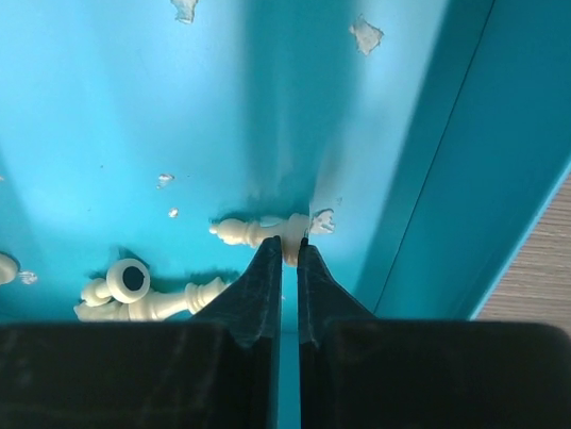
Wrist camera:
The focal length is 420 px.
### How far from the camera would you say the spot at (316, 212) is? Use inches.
Looks like 6.2 in.

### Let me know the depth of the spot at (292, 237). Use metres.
Somewhere near 0.150 m.

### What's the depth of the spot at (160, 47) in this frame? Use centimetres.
I'd estimate 11.6 cm.

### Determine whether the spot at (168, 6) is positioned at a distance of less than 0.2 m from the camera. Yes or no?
yes

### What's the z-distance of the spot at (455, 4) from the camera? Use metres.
Its depth is about 0.107 m.

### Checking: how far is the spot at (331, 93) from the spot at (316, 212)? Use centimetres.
The distance is about 4.9 cm.

